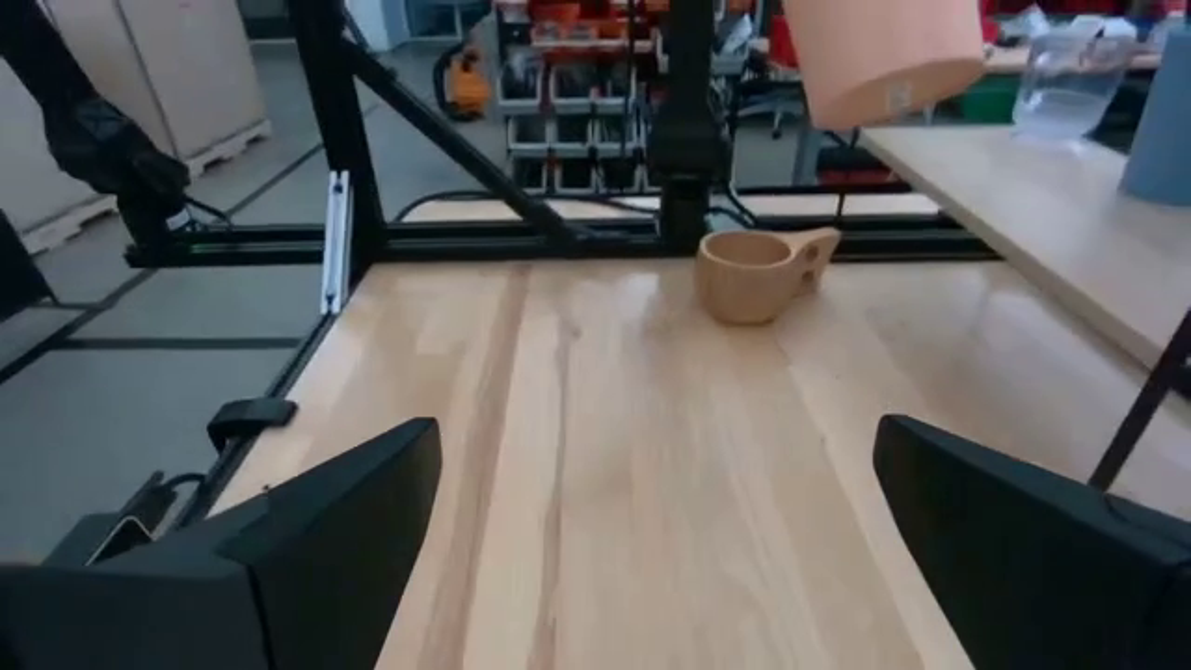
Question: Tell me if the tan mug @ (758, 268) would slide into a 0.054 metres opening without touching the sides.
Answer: No.

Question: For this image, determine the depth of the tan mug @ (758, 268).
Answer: ~0.531 metres.

